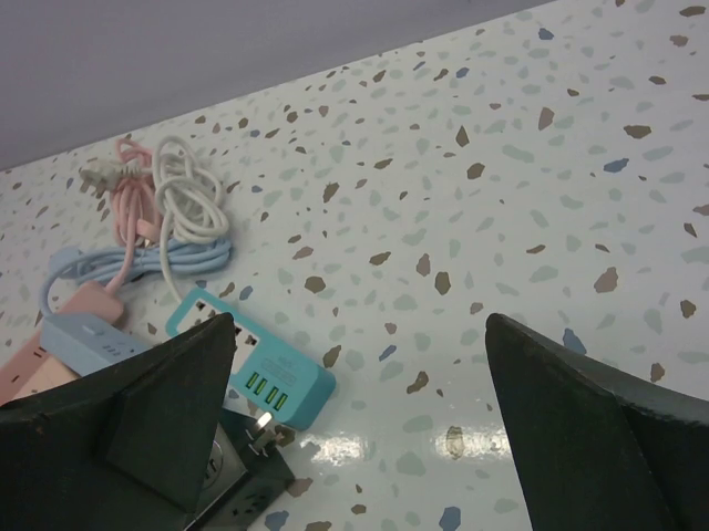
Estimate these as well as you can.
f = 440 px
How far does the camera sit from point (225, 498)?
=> Estimated at 26.1 cm.
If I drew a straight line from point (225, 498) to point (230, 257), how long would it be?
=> It's about 23.7 cm.
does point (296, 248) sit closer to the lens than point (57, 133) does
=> yes
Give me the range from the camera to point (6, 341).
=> About 49.1 cm.
